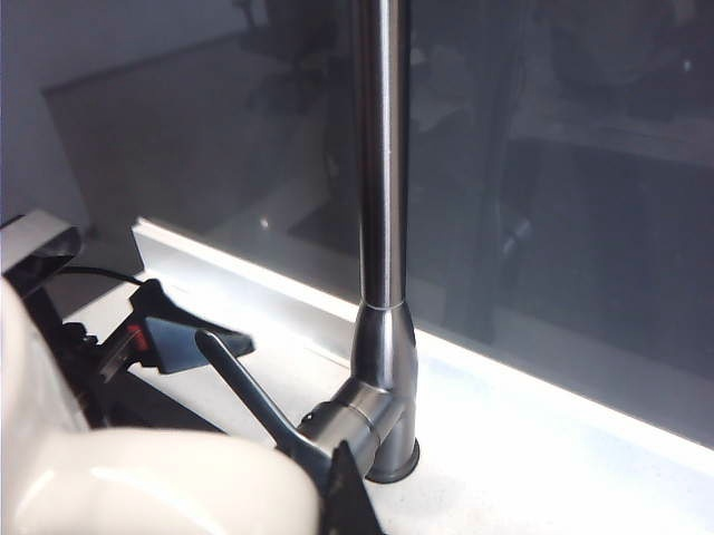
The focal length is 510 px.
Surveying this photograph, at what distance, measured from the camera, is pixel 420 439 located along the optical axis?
1.207 feet

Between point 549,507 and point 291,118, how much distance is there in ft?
0.99

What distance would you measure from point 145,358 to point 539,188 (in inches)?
9.79

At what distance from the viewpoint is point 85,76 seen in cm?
45.2

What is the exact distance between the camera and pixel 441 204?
0.31 metres

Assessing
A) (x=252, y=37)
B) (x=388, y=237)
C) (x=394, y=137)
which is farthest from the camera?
(x=252, y=37)

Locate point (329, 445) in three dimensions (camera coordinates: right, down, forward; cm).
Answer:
(-1.7, 9.3, 26.2)

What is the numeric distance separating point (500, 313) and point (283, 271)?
19.8 cm

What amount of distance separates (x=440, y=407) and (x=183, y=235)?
300 mm

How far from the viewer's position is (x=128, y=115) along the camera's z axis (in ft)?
1.47

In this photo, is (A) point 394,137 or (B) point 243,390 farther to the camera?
(B) point 243,390

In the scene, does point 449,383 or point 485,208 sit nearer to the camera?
point 485,208

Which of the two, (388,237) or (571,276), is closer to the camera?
(388,237)

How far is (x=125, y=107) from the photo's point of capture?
1.459 ft

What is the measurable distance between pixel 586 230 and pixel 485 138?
71 millimetres

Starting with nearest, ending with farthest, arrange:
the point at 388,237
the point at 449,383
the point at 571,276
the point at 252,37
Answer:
the point at 388,237, the point at 571,276, the point at 252,37, the point at 449,383

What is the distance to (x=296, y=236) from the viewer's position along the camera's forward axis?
1.335 ft

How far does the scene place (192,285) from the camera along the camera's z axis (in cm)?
51.8

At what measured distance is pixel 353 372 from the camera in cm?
30.5

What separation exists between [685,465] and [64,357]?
37.1 centimetres

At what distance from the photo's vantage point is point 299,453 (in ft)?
0.86

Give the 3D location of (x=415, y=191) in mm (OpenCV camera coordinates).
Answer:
(33, -47, 316)

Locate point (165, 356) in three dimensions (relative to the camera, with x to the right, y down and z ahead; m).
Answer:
(-0.116, 0.053, 0.299)
